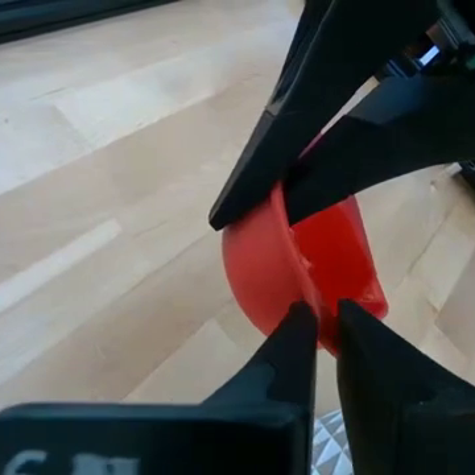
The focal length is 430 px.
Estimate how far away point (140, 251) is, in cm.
28.4
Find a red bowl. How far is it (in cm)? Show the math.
Position in the image: (276, 281)
Opposite edges: (276, 186), (323, 345)
Size in the image = √((323 − 276)² + (345 − 186)²) = 166 px
Real size ≈ 4.3 cm
Distance from the camera = focal length × real size / size in the image = 430 × 4.3 / 166 = 11.1 cm
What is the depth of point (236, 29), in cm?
42.9
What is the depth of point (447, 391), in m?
0.06
